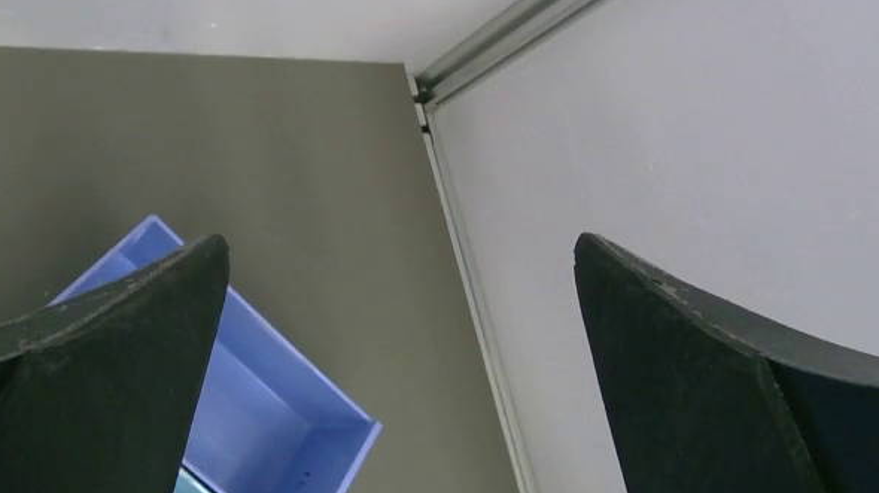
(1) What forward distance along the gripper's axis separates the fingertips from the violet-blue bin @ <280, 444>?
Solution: 0.018 meters
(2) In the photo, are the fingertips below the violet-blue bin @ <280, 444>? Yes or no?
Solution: no
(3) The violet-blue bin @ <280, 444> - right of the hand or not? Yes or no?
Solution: no
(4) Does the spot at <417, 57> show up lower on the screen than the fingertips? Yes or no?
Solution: no
